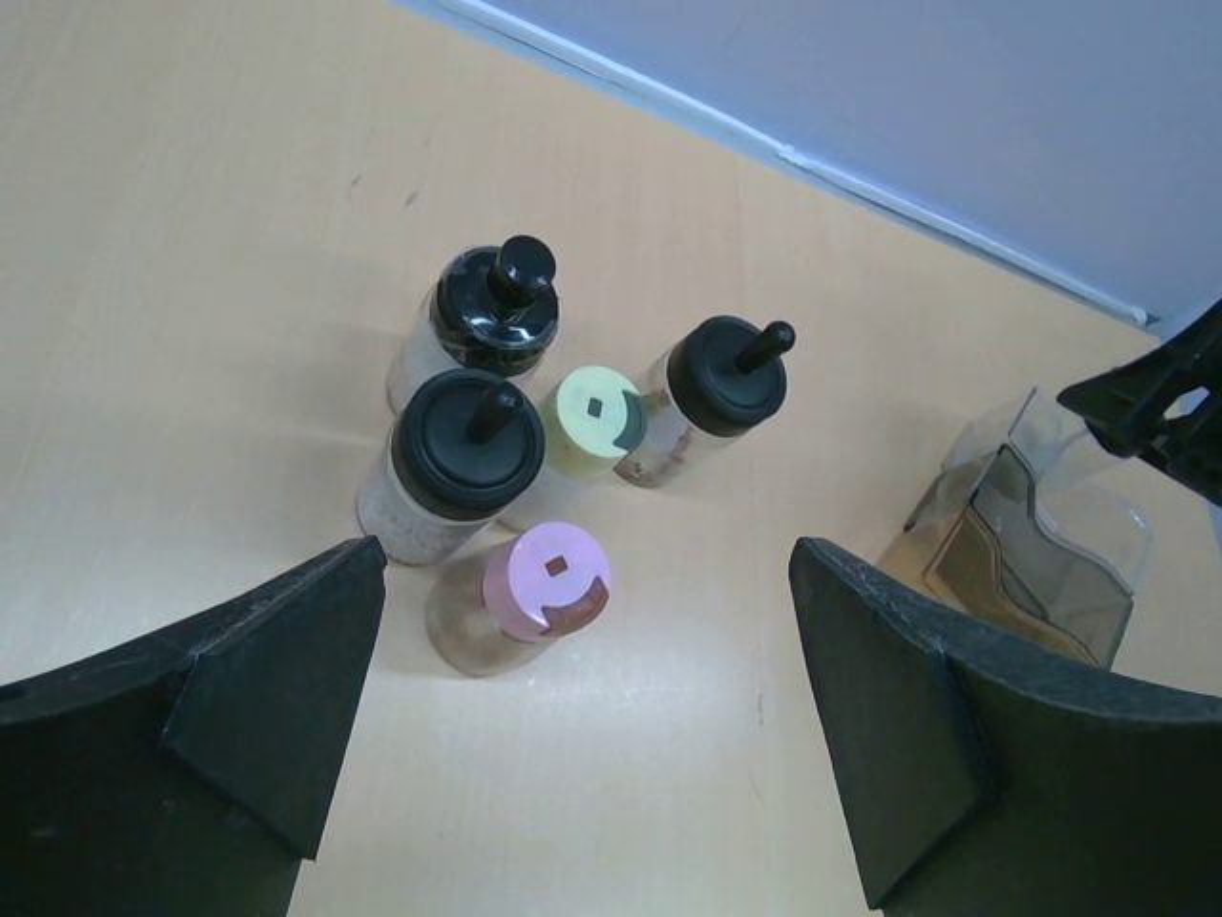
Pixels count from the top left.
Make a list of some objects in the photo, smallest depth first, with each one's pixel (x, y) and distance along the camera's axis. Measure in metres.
- clear jar with black lid: [466, 444], 0.304 m
- clear plastic container: [489, 612], 0.317 m
- clear jar with black lid: [495, 310], 0.325 m
- jar with light green lid: [594, 417], 0.342 m
- clear plastic container: [728, 377], 0.381 m
- clear plastic container: [1012, 533], 0.525 m

